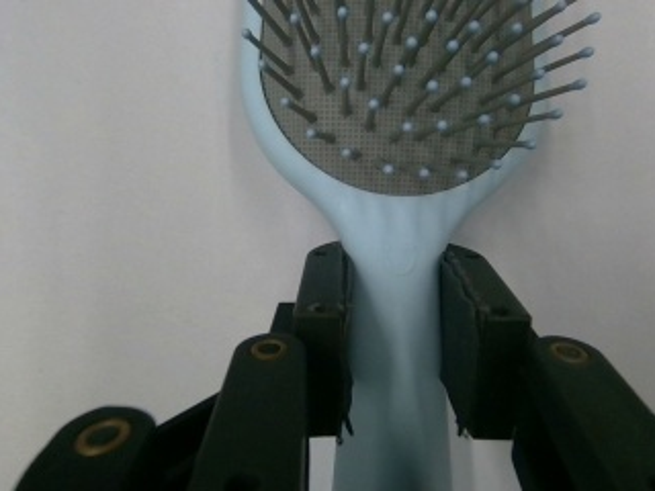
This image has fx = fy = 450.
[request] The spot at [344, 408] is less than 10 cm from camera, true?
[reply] Yes.
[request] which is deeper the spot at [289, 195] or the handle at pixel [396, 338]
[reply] The spot at [289, 195].
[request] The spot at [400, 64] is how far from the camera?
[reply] About 8.5 cm.
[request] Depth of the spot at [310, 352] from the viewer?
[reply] About 7.2 cm.
